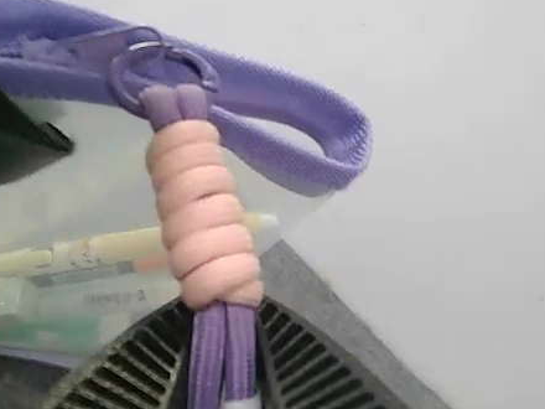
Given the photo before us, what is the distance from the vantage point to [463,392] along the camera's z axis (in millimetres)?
491

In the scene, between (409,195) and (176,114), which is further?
(409,195)

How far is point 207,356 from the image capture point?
10.7 centimetres

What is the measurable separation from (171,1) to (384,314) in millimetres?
343

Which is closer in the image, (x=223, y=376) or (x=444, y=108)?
(x=223, y=376)

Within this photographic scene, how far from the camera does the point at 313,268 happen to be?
1.649 feet

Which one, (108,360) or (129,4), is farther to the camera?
(129,4)

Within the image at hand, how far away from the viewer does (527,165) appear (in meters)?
0.430

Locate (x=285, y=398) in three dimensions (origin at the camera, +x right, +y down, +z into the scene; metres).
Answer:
(0.002, 0.032, 0.093)

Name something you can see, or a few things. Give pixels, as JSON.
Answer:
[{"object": "slider", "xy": [76, 50]}, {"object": "purple ring", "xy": [161, 68]}]

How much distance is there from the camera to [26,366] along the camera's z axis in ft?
0.936

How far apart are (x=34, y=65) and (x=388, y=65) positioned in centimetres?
36.5

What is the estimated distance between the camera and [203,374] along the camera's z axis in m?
0.106

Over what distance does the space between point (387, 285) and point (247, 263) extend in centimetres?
40.0

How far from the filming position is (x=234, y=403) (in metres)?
0.103

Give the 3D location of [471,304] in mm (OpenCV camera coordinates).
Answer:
(168, 84, 472)

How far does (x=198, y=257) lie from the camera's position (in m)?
0.112
